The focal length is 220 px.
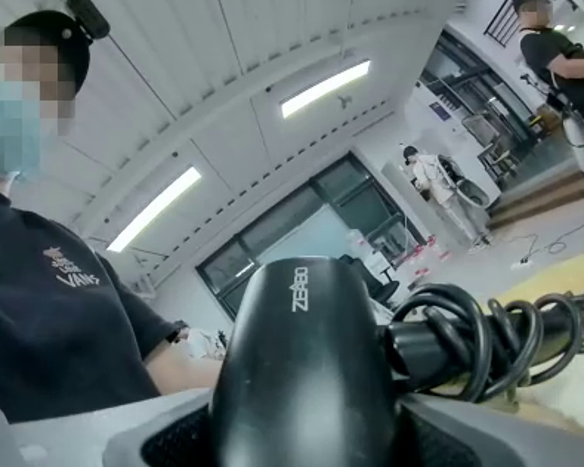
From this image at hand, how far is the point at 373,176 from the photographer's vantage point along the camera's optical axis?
4.032 meters

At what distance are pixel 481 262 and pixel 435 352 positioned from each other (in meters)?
3.079

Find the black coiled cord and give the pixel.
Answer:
[498,331]

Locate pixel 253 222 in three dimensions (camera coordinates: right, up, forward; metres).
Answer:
(-0.702, 0.212, 4.139)

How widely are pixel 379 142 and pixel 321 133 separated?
3.521 feet

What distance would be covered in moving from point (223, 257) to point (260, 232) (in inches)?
32.66

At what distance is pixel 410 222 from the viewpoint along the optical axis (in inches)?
144.05

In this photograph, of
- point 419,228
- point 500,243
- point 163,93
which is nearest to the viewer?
point 163,93

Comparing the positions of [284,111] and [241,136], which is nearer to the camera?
[284,111]

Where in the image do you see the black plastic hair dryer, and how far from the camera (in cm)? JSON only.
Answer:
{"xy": [306, 353], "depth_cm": 7.6}

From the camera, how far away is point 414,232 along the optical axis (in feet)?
11.919

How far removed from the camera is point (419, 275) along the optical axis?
309.6 cm

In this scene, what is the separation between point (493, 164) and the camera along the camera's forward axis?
130.31 inches

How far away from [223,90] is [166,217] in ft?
6.075

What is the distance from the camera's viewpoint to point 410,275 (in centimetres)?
315.2

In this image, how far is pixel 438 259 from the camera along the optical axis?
118.43 inches

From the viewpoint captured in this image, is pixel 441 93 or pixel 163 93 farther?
pixel 441 93

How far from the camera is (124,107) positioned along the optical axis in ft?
5.089

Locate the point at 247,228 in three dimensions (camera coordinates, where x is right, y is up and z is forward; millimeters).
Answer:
(-813, 106, 4134)
